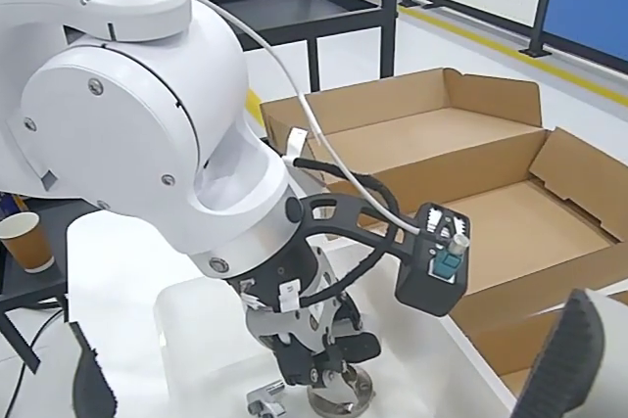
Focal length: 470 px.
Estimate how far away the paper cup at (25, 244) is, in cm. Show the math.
Physical size ≈ 11.4 cm
Endpoints: (11, 215), (39, 271)
Size in pixels = sqrt((39 - 11)^2 + (271 - 215)^2) = 63 px
Depth = focal length * physical size / size in pixels = 470 * 11.4 / 63 = 85.0 cm
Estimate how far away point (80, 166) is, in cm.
21.6
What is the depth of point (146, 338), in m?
0.432
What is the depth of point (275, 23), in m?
0.716
